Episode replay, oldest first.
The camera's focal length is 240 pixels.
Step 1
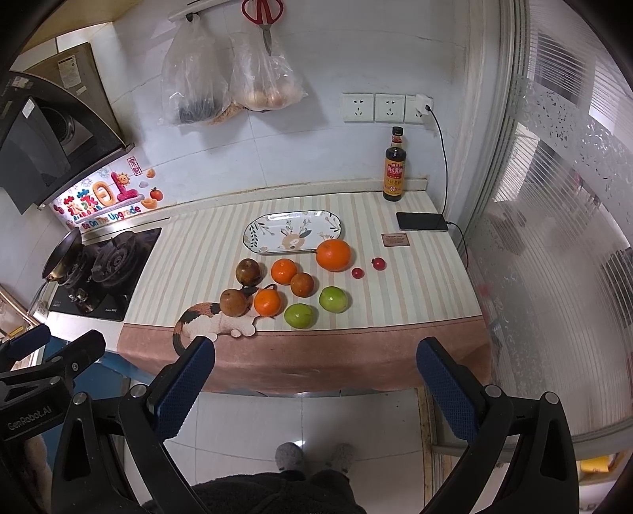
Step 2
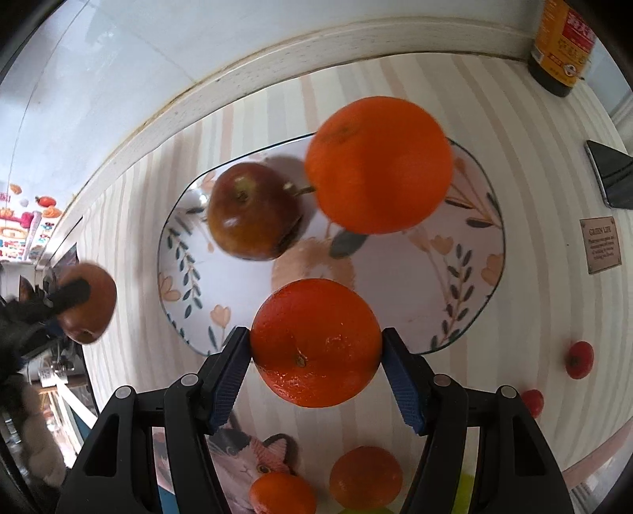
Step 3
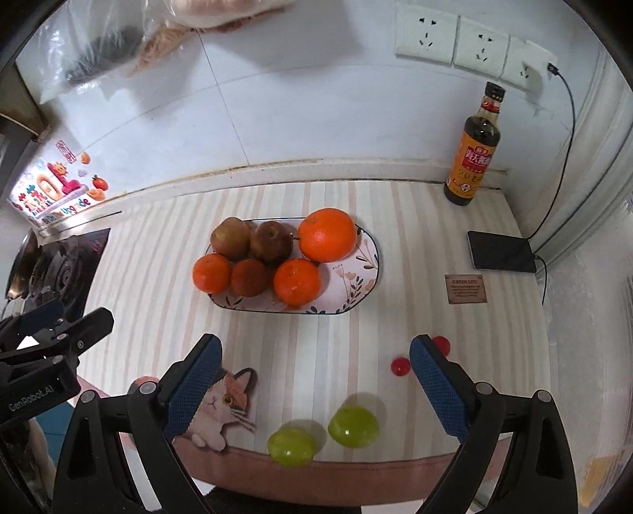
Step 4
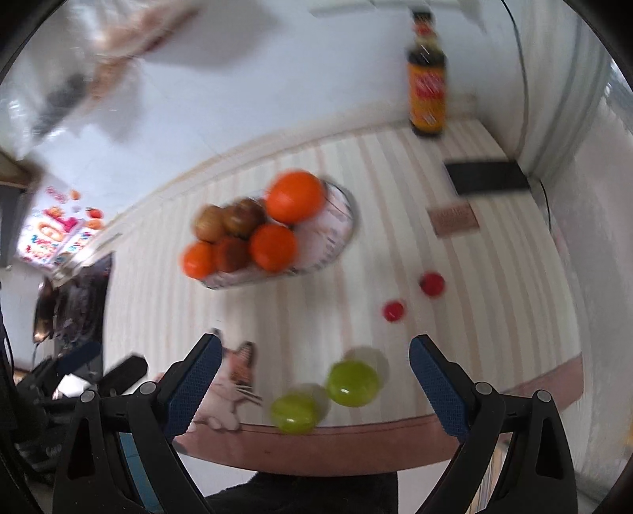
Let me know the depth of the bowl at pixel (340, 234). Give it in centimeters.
Estimated at 33.6cm.
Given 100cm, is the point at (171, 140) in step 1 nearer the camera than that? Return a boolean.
true
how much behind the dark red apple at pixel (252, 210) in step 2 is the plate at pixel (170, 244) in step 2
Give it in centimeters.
By about 7.1cm.
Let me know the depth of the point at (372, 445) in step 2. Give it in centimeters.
Somewhere near 15.5cm.
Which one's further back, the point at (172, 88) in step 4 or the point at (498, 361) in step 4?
The more distant is the point at (172, 88) in step 4.
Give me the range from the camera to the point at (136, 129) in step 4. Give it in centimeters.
Its depth is about 31.8cm.
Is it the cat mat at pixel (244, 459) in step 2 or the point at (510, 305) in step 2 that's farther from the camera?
Looks like the cat mat at pixel (244, 459) in step 2.
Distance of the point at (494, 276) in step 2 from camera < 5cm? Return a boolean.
false
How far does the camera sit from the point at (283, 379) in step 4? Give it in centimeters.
It's about 30.6cm away.
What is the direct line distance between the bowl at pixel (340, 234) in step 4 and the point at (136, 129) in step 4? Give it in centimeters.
Just about 43.6cm.
